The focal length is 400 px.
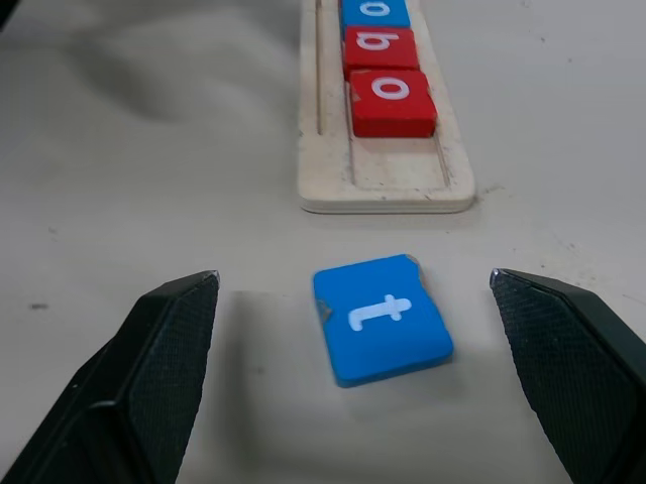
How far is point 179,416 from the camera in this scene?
0.072 metres

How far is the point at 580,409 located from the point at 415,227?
70 millimetres

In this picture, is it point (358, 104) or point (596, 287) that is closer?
point (596, 287)

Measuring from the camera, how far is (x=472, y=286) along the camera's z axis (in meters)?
0.114

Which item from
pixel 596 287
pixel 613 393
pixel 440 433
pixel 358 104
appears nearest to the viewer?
pixel 613 393

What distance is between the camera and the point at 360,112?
0.145 m

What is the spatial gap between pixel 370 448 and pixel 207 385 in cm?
4.2

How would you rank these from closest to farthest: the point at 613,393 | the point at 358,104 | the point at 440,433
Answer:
the point at 613,393, the point at 440,433, the point at 358,104

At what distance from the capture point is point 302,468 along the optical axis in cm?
8.8

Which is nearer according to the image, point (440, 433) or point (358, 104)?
point (440, 433)

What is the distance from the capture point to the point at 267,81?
0.171 metres

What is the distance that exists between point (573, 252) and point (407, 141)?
0.067 meters

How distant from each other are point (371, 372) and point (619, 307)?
7.5 centimetres

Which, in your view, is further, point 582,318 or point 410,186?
point 410,186

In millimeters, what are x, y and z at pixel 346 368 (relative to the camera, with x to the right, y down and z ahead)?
(7, 30, 95)

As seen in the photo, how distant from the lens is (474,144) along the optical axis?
14.7 cm

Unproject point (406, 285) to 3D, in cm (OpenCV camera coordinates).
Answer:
(2.3, 1.2, 10.6)

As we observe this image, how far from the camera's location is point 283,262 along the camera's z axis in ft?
0.394

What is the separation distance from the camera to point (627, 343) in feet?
0.211

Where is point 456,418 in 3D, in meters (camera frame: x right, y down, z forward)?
(0.033, 0.042, 0.093)

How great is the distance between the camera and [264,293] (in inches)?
4.50

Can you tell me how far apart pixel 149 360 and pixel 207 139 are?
107 millimetres
